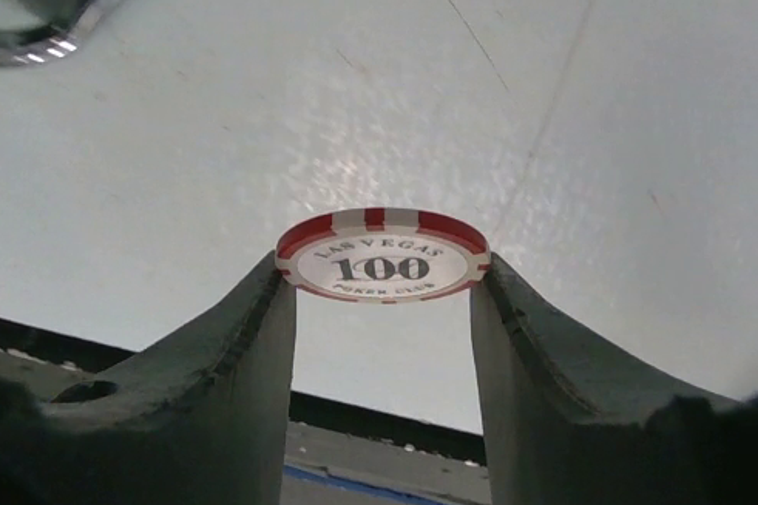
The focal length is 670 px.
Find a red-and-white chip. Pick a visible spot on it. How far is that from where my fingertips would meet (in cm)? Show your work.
Where the fingertips would meet: at (383, 263), depth ≈ 14.9 cm
Red-and-white chip: at (365, 255), depth ≈ 12.0 cm
Ahead = object depth - fingertip depth = 12.0 - 14.9 = -2.9 cm
Right of the fingertips ≈ -0.3 cm
Down from the fingertips ≈ -0.5 cm
Total distance = sqrt(ahead^2 + right^2 + down^2) = sqrt((-2.9)^2 + (-0.3)^2 + (-0.5)^2) = 3.0 cm
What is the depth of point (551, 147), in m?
0.196
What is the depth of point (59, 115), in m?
0.219
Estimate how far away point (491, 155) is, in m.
0.202
